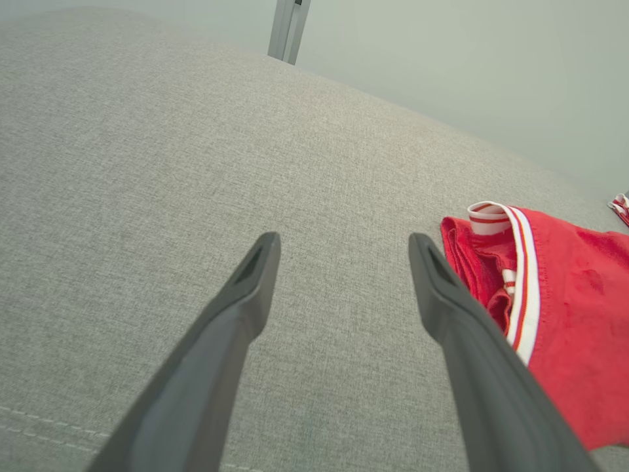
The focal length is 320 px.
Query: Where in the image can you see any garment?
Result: (602, 328)
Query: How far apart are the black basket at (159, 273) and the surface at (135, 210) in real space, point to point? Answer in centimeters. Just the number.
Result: No black basket in this image
